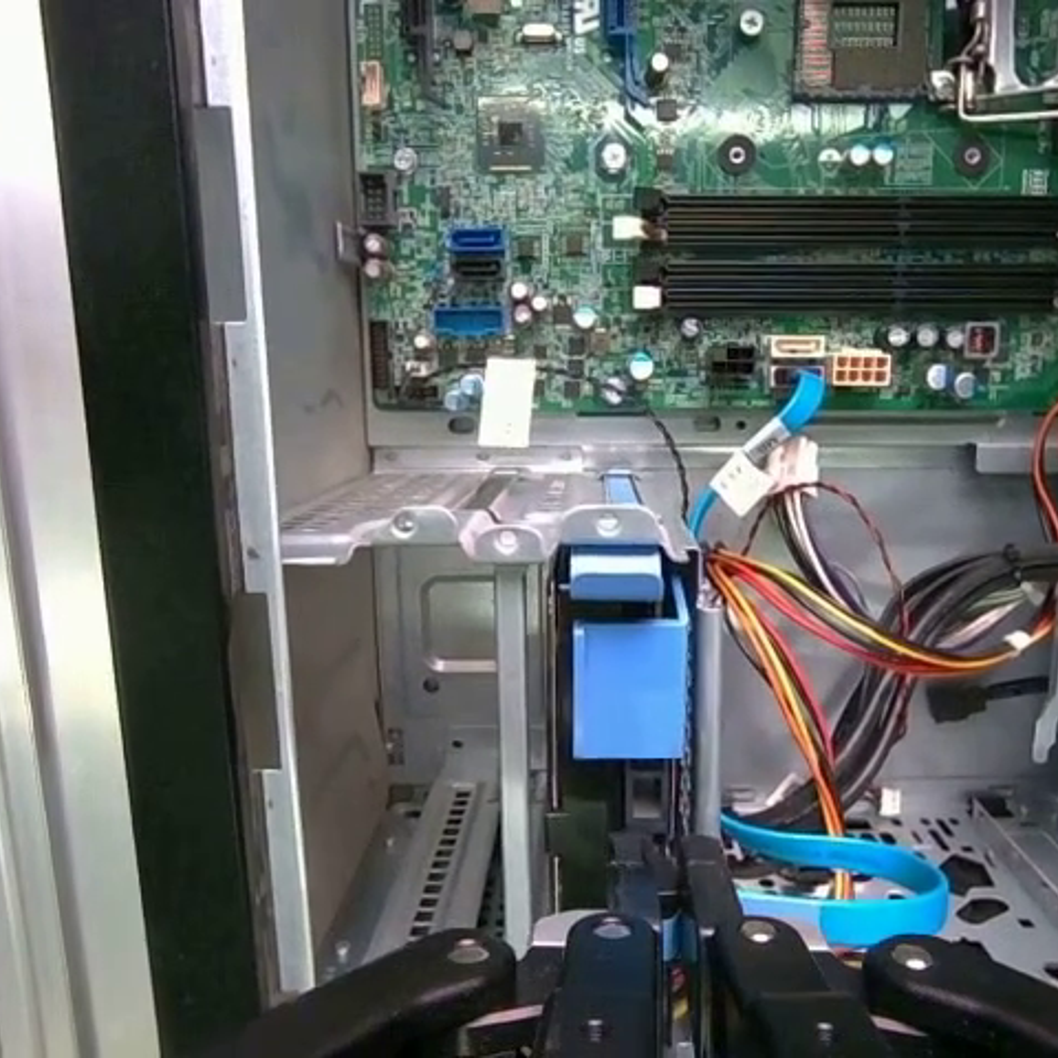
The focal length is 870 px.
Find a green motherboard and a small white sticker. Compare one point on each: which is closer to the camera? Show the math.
Green motherboard: at (776, 135), depth ≈ 27.2 cm
Small white sticker: at (508, 400), depth ≈ 22.8 cm
Depths: 22.8 < 27.2
Answer: small white sticker
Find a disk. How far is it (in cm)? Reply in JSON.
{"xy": [624, 664], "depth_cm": 15.8}
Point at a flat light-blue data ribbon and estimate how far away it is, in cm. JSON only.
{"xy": [904, 915], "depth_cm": 16.3}
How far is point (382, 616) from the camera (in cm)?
31.4
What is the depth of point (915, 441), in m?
0.300
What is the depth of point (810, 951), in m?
0.106
